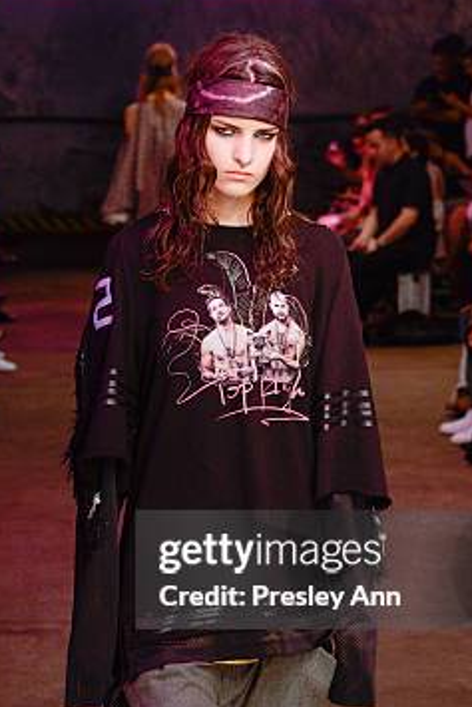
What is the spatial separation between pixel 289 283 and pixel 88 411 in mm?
372

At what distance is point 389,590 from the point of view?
801 cm

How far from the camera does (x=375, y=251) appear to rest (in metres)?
15.2

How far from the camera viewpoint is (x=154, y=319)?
3.57 m

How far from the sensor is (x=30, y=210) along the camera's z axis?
72.3 feet

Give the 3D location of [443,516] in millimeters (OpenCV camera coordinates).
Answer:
(829, 654, 9163)

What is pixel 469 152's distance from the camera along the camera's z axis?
693 inches

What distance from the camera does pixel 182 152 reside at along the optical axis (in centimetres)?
362

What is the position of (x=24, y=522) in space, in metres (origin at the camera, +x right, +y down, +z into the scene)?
(-0.85, 0.68, 9.17)

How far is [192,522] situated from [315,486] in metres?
0.21

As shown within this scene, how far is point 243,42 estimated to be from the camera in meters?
3.65

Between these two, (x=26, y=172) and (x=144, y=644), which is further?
(x=26, y=172)

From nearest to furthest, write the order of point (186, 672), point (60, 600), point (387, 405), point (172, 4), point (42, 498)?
1. point (186, 672)
2. point (60, 600)
3. point (42, 498)
4. point (387, 405)
5. point (172, 4)

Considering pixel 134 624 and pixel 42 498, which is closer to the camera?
pixel 134 624

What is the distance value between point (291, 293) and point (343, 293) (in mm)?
104

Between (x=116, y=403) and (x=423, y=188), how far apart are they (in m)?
11.8

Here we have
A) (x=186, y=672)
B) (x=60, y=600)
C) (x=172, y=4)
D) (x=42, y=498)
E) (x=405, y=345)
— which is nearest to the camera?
(x=186, y=672)

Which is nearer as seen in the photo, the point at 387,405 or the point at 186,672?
the point at 186,672

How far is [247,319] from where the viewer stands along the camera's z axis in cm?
355

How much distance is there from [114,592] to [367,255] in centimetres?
1178

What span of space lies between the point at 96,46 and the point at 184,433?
1853 centimetres

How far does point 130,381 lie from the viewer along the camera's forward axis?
3581 mm

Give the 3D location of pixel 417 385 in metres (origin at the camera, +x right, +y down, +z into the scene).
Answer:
(1.04, 0.18, 13.14)
